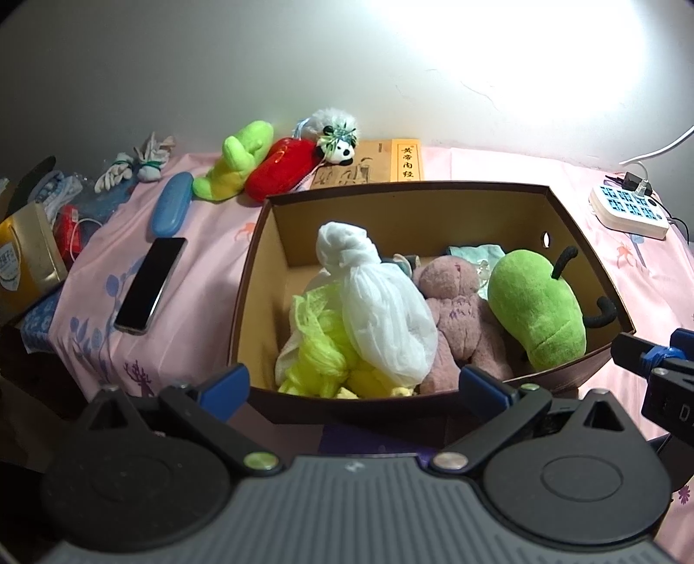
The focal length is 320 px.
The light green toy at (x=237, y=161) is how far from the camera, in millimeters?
470 mm
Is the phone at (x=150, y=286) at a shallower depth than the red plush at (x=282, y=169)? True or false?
true
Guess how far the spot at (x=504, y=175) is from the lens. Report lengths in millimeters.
513 mm
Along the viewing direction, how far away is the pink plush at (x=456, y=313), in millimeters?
295 mm
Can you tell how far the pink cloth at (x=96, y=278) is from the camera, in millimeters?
446 mm
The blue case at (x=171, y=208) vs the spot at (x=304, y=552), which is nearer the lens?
the spot at (x=304, y=552)
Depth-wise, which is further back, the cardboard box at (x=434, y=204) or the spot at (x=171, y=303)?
the spot at (x=171, y=303)
